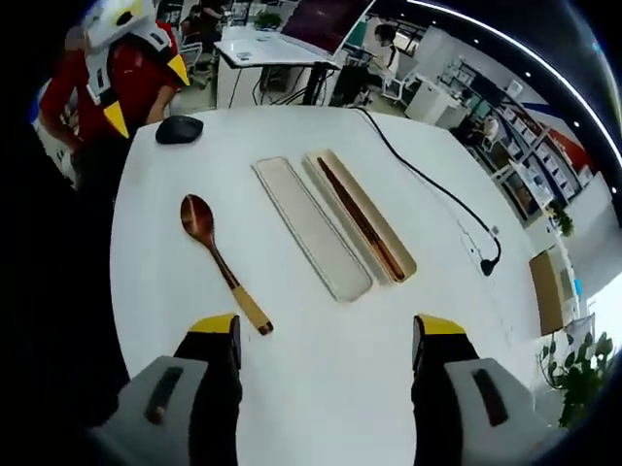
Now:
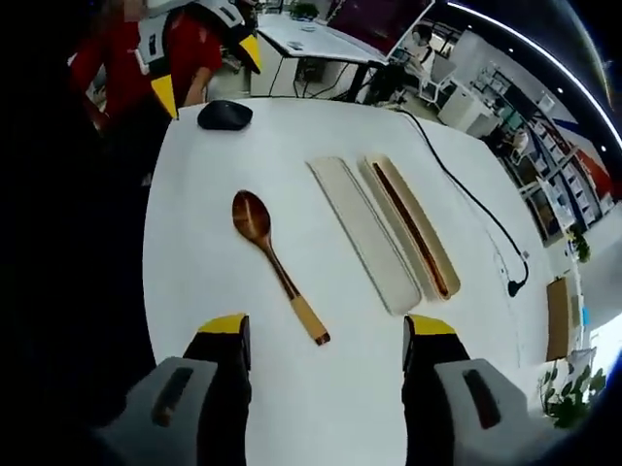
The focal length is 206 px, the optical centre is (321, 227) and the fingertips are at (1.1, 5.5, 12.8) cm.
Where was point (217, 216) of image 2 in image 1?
[169, 221]
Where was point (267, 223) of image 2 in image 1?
[211, 222]
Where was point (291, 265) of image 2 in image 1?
[232, 260]
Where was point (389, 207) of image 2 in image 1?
[332, 198]
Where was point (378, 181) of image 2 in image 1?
[321, 174]
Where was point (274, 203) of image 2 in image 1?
[219, 205]
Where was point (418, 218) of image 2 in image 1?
[365, 207]
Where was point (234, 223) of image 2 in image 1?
[183, 225]
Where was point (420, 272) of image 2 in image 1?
[369, 258]
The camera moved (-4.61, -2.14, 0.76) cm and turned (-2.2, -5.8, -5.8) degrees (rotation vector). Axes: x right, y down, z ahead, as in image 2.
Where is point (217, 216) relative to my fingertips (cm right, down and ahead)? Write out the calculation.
Match in image 1: (169, 221)
Lens distortion: too large to triangulate
Depth ≈ 21.5 cm
Right of the camera ≈ -12.1 cm
Down from the camera ≈ -1.2 cm
Offset = (right, down, depth) - fingertips = (-12.1, -1.2, 21.5) - (1.1, 5.5, 12.8) = (-13.2, -6.7, 8.7) cm
If I closed now, would that point be between the fingertips? no
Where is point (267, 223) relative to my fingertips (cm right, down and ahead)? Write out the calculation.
Match in image 1: (211, 222)
Lens distortion: too large to triangulate
Depth ≈ 21.7 cm
Right of the camera ≈ -5.9 cm
Down from the camera ≈ -0.4 cm
Offset = (right, down, depth) - fingertips = (-5.9, -0.4, 21.7) - (1.1, 5.5, 12.8) = (-7.0, -5.9, 8.9) cm
If I closed now, would that point be between the fingertips? no
